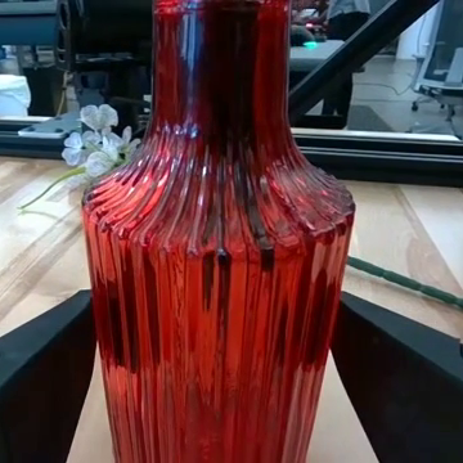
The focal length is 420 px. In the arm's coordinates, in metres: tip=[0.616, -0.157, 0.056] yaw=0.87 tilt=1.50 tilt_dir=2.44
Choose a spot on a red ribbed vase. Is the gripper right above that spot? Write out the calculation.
Red ribbed vase: at (214, 245)
Spot straight below the gripper: (202, 449)
Offset right in the image: about -0.005 m (measured parallel to the ground, though from here the point appears right of the landing spot)
Offset up in the image: about -0.030 m (measured parallel to the ground, though from here the point appears above the landing spot)
Image right, in the arm's axes = (cos(yaw), sin(yaw)) = (cos(0.87), sin(0.87)) = (0.645, 0.764)
Image up, in the arm's axes = (-sin(yaw), cos(yaw)) = (-0.764, 0.645)
Move = offset right * image right + offset up * image up = -0.005 * (0.645, 0.764) + (-0.030) * (-0.764, 0.645) = (0.020, -0.023) m
Goal = tip + move = (0.616, -0.157) + (0.020, -0.023) = (0.636, -0.180) m
Length of the move = sqrt(0.020^2 + (-0.023)^2) = 0.030 m
Lined up (within 0.02 m)? 0.030 >= 0.02, so no
